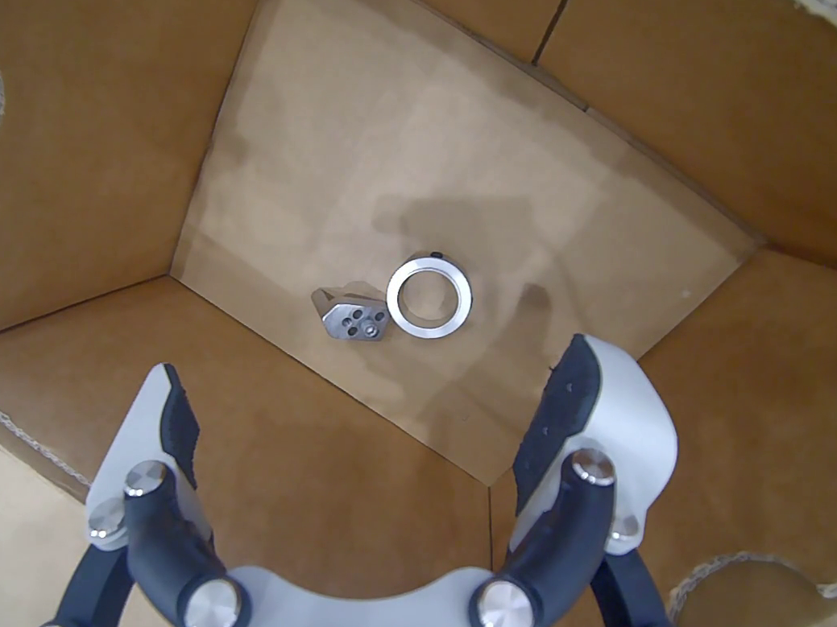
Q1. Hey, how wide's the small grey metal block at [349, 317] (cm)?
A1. I'd say 2.9 centimetres.

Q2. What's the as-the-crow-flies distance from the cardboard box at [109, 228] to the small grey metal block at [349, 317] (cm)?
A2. Around 14.3 centimetres, point to point.

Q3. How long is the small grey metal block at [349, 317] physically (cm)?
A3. 4.5 centimetres, roughly.

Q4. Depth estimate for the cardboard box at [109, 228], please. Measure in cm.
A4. About 21.0 centimetres.

